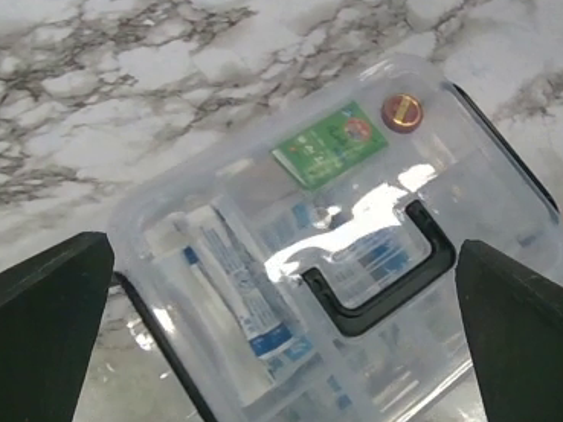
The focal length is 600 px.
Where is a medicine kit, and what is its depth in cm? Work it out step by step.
Position in the image: (287, 259)
Edges: (177, 373), (523, 163)
Span in pixels = sqrt((523 - 177)**2 + (373 - 163)**2) = 405 px
Physical span ~ 22.1 cm
Depth = focal length * physical span / span in pixels = 600 * 22.1 / 405 = 32.7 cm
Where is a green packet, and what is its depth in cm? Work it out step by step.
Position in the image: (341, 140)
Edges: (314, 124), (343, 170)
Span in pixels = sqrt((343 - 314)**2 + (170 - 124)**2) = 54 px
Physical span ~ 3.1 cm
Depth = focal length * physical span / span in pixels = 600 * 3.1 / 54 = 34.4 cm
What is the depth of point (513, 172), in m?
0.346
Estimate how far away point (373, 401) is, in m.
0.278
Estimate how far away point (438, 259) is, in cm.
30.7
